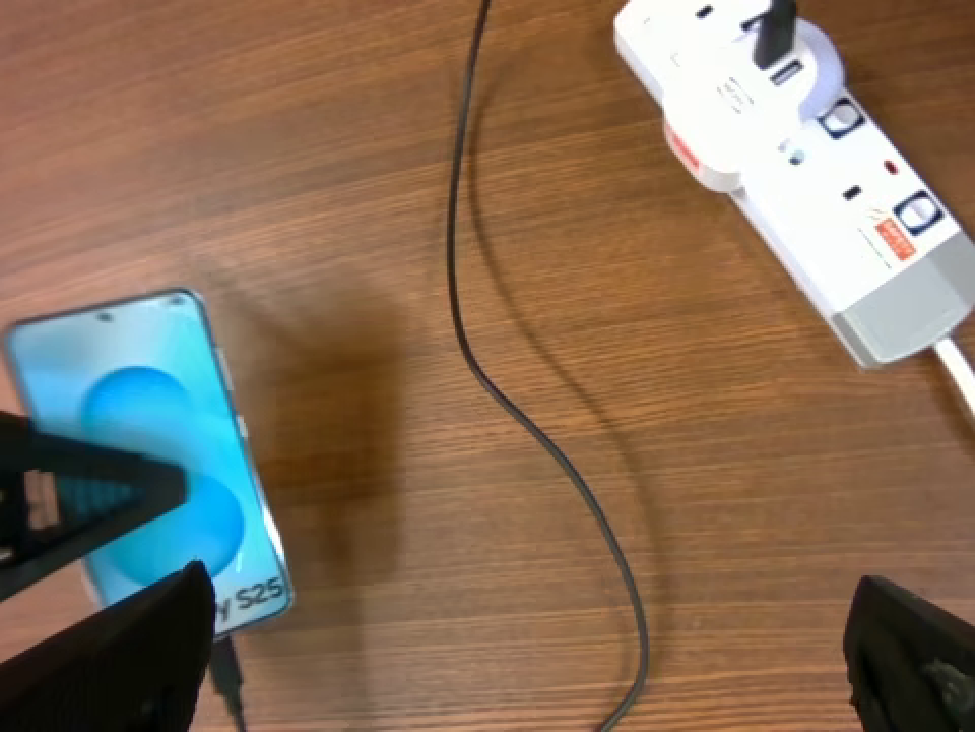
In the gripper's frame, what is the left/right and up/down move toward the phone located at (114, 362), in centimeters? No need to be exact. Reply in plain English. Aligning the claw with the phone located at (114, 362) in the gripper's own frame takes 16 centimeters left and 3 centimeters down.
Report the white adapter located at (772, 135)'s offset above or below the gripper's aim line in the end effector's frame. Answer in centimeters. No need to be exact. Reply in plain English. The gripper's vertical error to the white adapter located at (772, 135), expressed in its own frame, is 5 centimeters up.
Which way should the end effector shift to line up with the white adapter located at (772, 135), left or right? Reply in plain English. To grasp the white adapter located at (772, 135), the jaws have to slide right.
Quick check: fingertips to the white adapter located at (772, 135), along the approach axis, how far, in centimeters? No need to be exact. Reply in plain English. To be level with the white adapter located at (772, 135), the gripper must still advance 21 centimeters.
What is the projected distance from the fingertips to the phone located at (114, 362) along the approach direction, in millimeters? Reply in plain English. Depth-wise, along the approach, the phone located at (114, 362) lies in front of the fingers by 155 millimeters.
